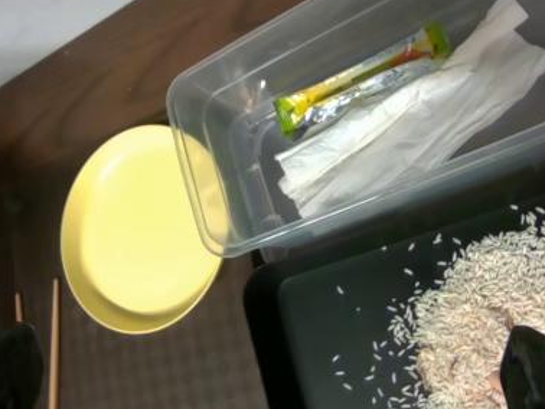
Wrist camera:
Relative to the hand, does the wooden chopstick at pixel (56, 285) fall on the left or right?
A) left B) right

A)

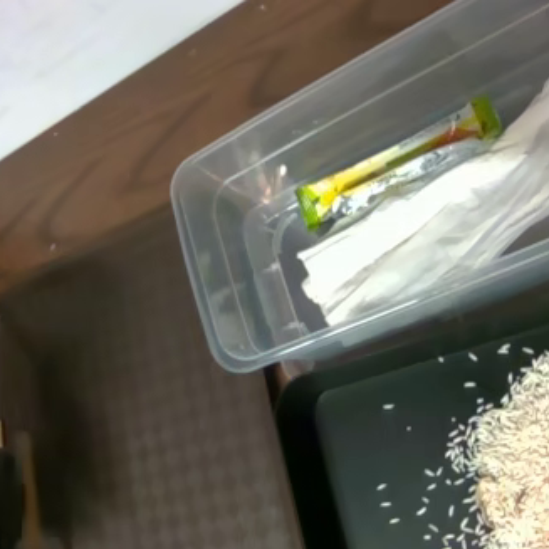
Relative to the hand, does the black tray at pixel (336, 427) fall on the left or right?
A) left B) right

B)

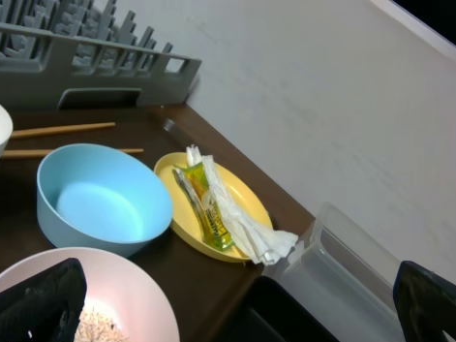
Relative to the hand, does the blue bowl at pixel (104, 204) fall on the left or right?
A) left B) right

A)

